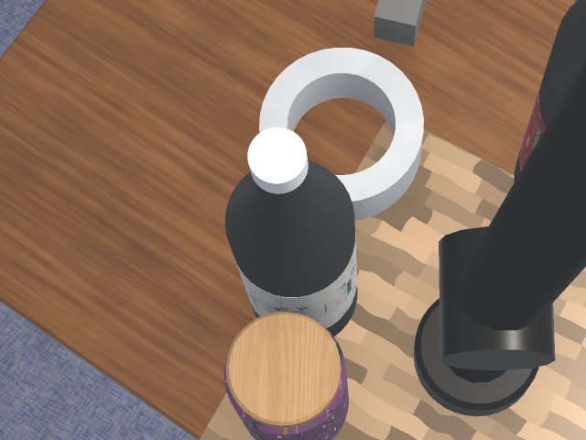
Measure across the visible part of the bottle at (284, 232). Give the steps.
Actual size ≈ 7.4 cm
Edge pixels: (226, 234), (354, 230)
Apparent size = √((354 - 226)² + (234 - 230)²) = 128 px
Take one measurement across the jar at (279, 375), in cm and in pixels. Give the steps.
Actual size ≈ 7.6 cm
Edge pixels: (224, 375), (346, 375)
Apparent size = 346 - 224 = 122 px
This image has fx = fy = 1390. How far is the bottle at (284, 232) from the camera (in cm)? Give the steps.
Depth = focal length · actual size / apparent size = 1390 · 7.4 / 128 = 80.4 cm
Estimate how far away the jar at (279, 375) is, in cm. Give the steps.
Depth = focal length · actual size / apparent size = 1390 · 7.6 / 122 = 86.6 cm
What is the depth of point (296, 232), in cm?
76.7
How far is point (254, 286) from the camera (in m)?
0.846
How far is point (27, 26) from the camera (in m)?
1.062
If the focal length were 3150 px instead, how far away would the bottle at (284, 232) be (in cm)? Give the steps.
Depth = focal length · actual size / apparent size = 3150 · 7.4 / 128 = 182.1 cm
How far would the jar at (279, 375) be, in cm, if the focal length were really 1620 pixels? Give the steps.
Depth = focal length · actual size / apparent size = 1620 · 7.6 / 122 = 100.9 cm
